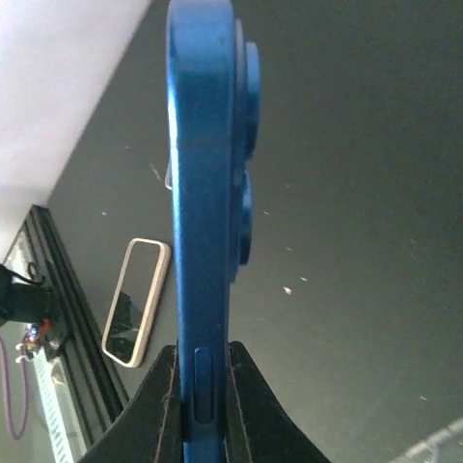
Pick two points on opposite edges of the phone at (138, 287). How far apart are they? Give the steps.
Real size ≈ 15.2 cm
Edge pixels: (118, 362), (152, 240)
Size in pixels = sqrt((152 - 118)^2 + (362 - 240)^2) = 127 px
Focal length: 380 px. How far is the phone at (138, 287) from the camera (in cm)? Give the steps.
Depth = focal length * real size / size in pixels = 380 * 15.2 / 127 = 45.5 cm
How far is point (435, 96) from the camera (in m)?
0.279
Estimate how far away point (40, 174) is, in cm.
83.0
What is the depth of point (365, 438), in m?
0.251
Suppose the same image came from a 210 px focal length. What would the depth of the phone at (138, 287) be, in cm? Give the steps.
Depth = focal length * real size / size in pixels = 210 * 15.2 / 127 = 25.1 cm
